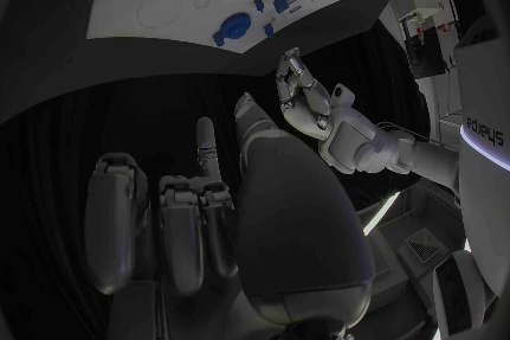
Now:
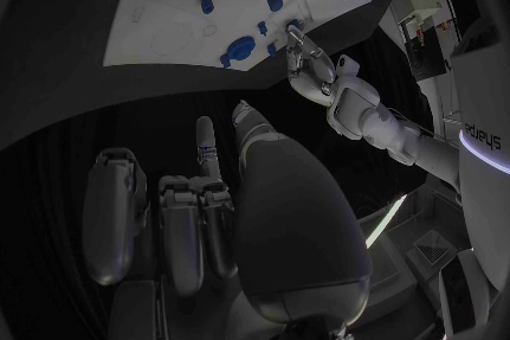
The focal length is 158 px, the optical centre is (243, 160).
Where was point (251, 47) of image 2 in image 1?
[247, 26]
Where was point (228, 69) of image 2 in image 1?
[223, 49]
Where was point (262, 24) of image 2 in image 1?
[258, 0]
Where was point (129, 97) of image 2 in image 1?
[116, 76]
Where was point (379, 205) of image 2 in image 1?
[373, 200]
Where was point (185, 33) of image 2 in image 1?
[174, 4]
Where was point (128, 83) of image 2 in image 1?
[114, 59]
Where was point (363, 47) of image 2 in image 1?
[363, 41]
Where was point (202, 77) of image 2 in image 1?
[195, 57]
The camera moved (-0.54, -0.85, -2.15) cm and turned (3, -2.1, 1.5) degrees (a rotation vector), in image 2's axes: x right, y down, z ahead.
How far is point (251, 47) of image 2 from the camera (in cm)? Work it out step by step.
In image 1: (247, 26)
Lens distortion: too large to triangulate
Depth by eye ≈ 29.8 cm
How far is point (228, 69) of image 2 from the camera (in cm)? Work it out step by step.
In image 1: (223, 49)
Lens distortion: too large to triangulate
Depth by eye ≈ 40.4 cm
